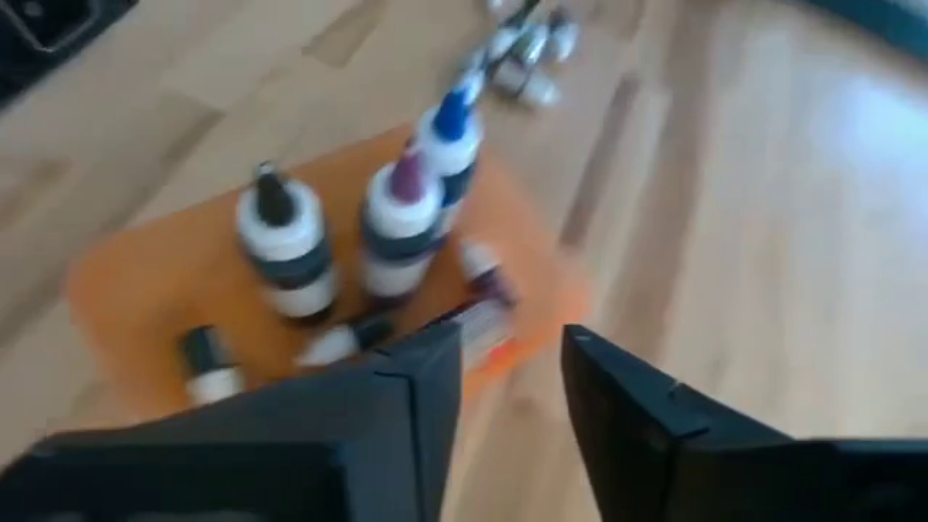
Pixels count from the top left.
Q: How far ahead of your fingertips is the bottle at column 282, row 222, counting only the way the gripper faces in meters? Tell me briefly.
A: Estimated 0.061 meters.
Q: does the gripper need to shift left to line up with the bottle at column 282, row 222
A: yes
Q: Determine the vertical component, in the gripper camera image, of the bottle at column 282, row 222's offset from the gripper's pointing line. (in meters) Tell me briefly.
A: Looks like 0.011 meters up.
